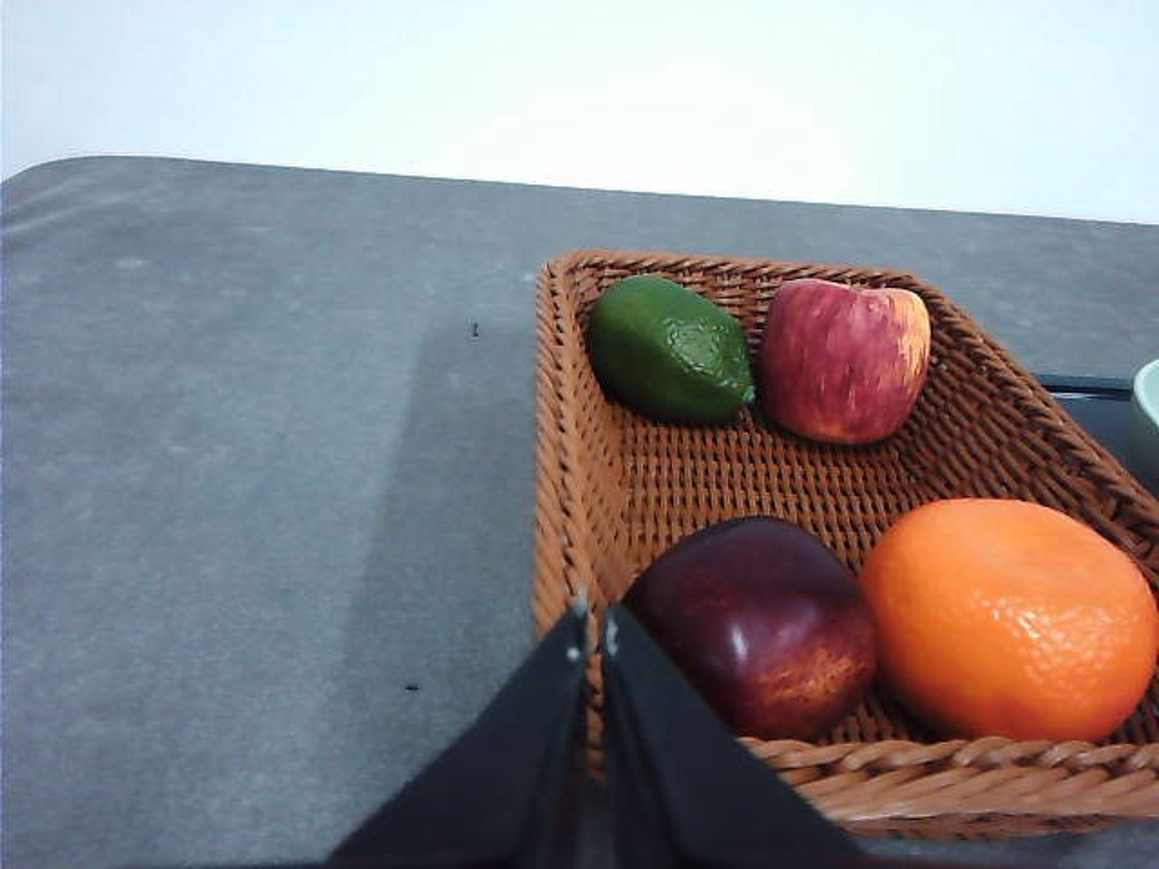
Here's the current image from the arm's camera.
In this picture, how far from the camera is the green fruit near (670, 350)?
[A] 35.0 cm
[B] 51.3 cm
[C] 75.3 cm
A
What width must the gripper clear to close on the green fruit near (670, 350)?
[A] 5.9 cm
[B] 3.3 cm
A
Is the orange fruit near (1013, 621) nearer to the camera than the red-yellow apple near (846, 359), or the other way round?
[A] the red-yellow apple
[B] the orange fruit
B
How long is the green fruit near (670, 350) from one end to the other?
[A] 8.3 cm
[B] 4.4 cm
A
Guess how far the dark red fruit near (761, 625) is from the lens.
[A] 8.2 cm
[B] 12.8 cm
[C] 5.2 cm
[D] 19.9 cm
D
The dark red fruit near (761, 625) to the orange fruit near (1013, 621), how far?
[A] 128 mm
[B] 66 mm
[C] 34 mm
B
